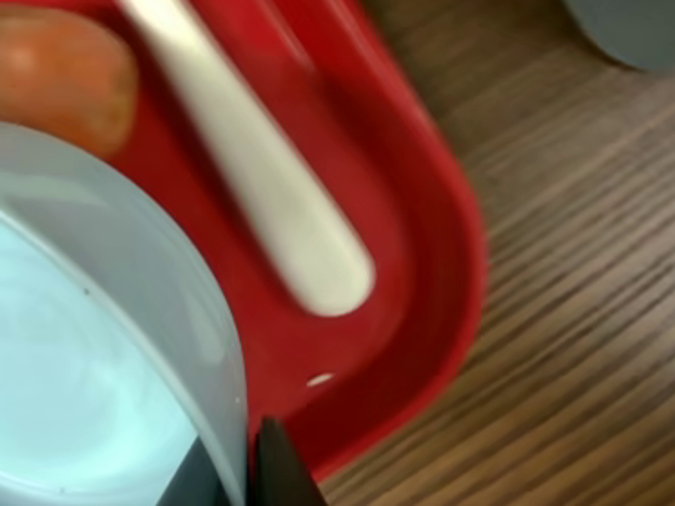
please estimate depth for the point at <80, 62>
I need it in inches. 4.6
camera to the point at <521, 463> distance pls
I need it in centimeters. 18.7
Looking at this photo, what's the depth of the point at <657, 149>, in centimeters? 18.4
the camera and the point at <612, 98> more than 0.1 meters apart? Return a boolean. true
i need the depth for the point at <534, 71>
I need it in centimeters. 17.4
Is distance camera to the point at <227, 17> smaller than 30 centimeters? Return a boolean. true
